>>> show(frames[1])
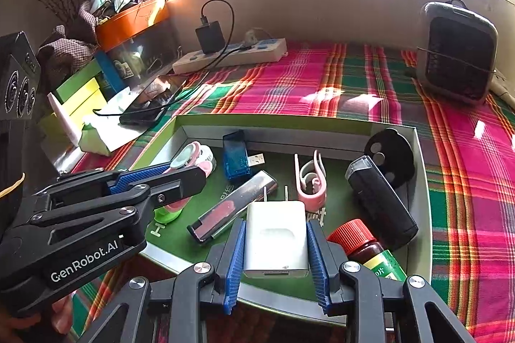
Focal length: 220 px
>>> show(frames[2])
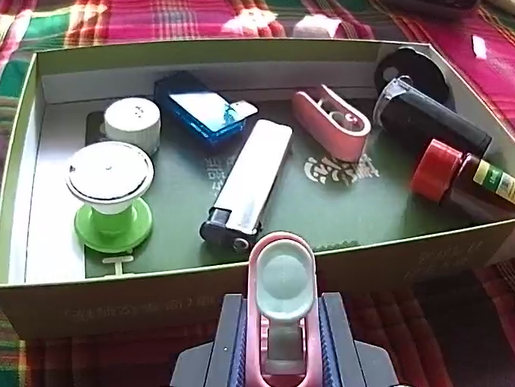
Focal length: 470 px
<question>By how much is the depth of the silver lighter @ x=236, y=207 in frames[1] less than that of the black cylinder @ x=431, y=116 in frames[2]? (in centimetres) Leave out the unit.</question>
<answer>8.2</answer>
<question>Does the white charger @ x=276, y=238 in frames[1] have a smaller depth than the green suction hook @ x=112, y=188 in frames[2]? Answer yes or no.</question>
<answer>yes</answer>
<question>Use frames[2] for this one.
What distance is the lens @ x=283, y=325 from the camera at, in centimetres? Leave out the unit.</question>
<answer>10.6</answer>
